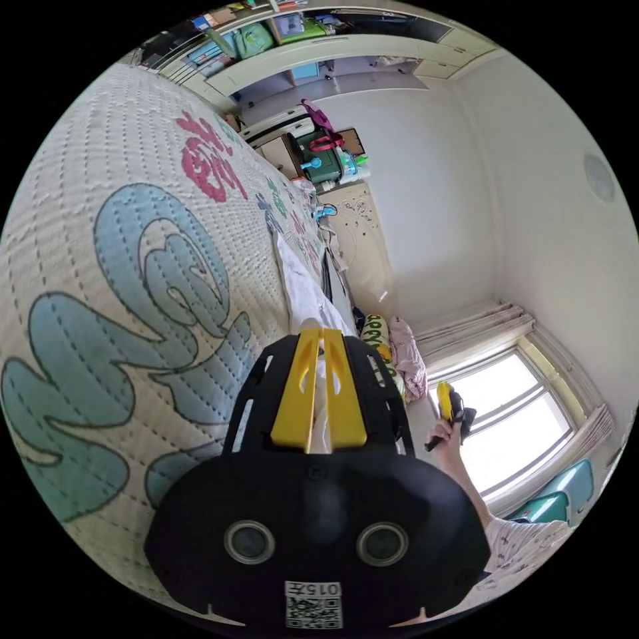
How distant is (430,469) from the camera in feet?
0.147

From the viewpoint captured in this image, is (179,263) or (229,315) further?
(229,315)

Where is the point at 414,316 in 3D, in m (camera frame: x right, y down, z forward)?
(1.814, -0.204, 3.396)

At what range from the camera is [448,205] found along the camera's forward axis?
88.98 inches

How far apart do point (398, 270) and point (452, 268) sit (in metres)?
1.099

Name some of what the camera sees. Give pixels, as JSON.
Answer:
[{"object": "window", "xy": [512, 425]}, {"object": "patterned quilt", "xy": [132, 265]}]

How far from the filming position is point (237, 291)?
18.6cm

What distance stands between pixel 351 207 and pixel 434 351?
102.74 inches

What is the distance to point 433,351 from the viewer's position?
9.185 feet

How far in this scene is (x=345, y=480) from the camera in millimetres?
44

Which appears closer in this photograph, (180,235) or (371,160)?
(180,235)

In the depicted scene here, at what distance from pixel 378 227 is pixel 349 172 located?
3.074 feet

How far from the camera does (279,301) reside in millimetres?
281

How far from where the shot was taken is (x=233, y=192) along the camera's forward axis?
0.214m

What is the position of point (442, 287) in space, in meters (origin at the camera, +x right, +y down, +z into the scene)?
(2.281, -0.744, 3.041)

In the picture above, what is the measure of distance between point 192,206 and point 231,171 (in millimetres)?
154

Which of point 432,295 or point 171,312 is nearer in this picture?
point 171,312

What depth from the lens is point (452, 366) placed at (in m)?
2.567
